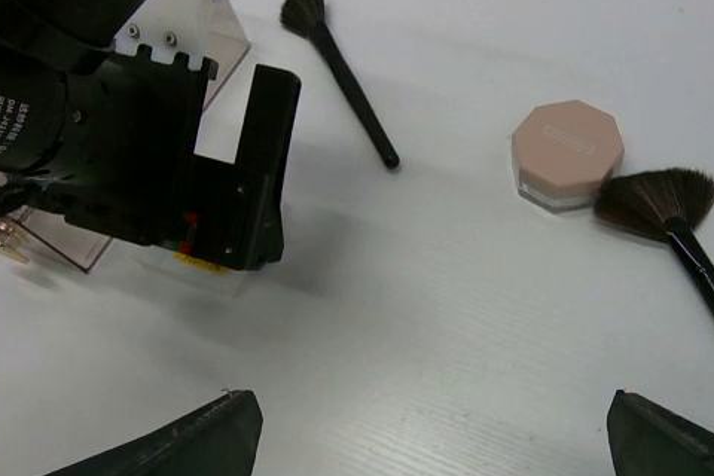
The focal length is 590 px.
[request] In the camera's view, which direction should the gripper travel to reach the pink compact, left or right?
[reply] Right
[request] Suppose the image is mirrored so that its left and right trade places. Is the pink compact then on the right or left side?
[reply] Left
